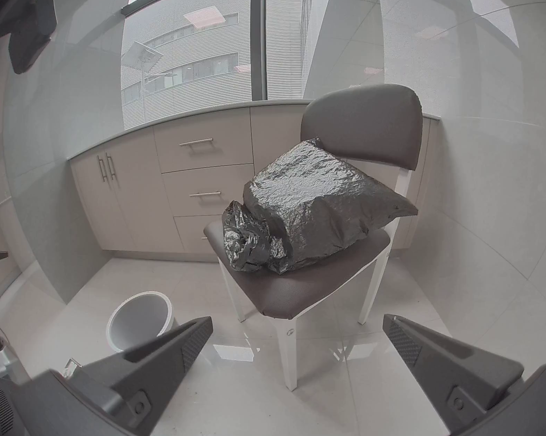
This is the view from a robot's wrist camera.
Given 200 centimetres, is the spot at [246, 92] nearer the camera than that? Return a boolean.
True
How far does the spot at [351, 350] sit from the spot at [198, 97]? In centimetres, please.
160.6 centimetres
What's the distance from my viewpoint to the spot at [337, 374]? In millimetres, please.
438 millimetres
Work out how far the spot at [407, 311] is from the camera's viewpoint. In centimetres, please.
59.6 centimetres
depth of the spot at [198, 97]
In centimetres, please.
106.5 centimetres
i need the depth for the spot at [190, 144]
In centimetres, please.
70.8 centimetres
